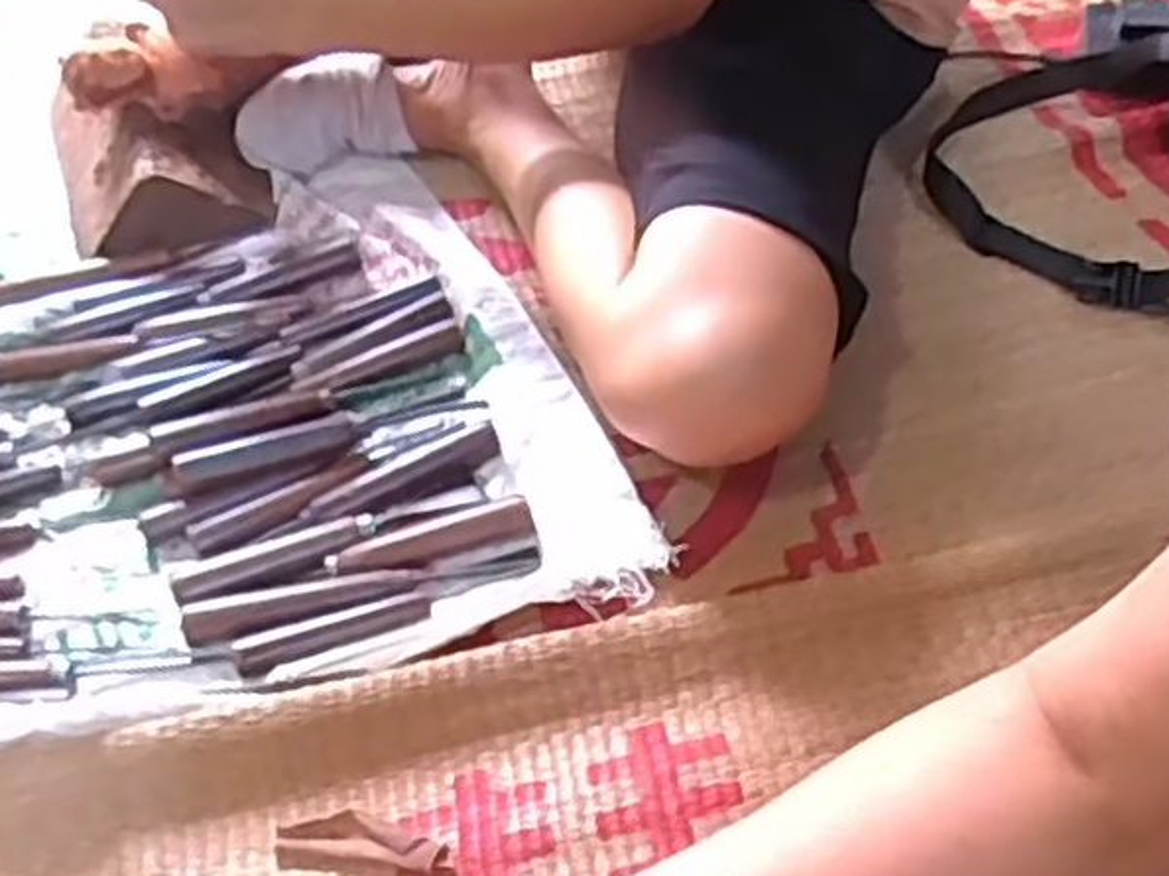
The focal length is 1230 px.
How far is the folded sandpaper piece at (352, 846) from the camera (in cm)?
58.8
